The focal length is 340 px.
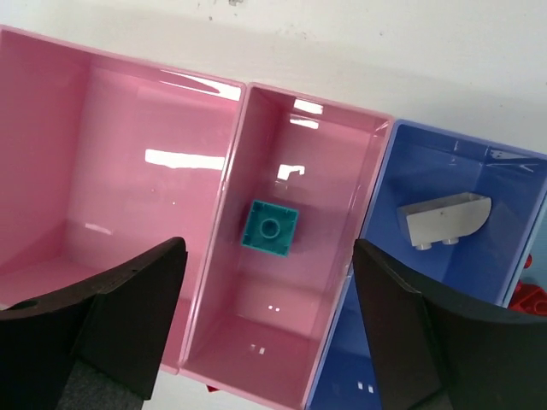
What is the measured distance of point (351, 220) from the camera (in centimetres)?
20.8

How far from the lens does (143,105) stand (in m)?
0.25

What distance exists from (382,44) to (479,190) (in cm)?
11.4

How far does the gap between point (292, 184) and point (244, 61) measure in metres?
0.09

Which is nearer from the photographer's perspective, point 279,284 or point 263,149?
point 263,149

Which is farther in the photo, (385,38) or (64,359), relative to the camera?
(385,38)

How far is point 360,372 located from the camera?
0.750 feet

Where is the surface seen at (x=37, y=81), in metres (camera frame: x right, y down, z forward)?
(-0.158, -0.079, 0.215)

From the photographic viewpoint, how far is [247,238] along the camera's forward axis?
228mm

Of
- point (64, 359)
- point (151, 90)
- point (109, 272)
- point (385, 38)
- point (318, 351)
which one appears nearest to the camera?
point (64, 359)

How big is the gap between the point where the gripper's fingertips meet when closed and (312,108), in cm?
8.3

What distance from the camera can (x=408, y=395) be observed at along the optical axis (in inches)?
3.26

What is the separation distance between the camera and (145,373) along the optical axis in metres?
0.11

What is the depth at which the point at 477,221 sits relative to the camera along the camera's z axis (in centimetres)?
19.2

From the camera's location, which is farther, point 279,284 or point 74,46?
point 279,284

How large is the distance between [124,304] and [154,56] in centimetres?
21.3

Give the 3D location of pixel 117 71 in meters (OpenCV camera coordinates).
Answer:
(-0.120, -0.097, 0.245)

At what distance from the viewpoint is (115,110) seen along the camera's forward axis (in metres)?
0.25

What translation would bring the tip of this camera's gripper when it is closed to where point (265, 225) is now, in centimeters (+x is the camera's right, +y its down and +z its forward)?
(-0.5, -0.3, 7.7)

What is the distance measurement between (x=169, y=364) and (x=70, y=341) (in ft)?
0.46

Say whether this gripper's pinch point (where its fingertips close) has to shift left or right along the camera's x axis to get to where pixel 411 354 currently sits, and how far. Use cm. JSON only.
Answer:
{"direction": "right", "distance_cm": 3.8}

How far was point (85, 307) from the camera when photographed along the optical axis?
0.07 metres

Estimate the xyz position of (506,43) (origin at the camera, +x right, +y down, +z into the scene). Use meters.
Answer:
(0.142, -0.100, 0.209)

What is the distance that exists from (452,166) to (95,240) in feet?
0.90

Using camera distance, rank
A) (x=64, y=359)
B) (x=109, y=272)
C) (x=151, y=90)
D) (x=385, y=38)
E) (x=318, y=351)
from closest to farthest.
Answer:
(x=64, y=359), (x=109, y=272), (x=318, y=351), (x=385, y=38), (x=151, y=90)

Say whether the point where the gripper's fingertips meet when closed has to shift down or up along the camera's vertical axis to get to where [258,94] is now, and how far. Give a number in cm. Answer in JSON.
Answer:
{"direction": "up", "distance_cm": 7.6}

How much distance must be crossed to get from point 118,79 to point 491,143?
0.25 metres
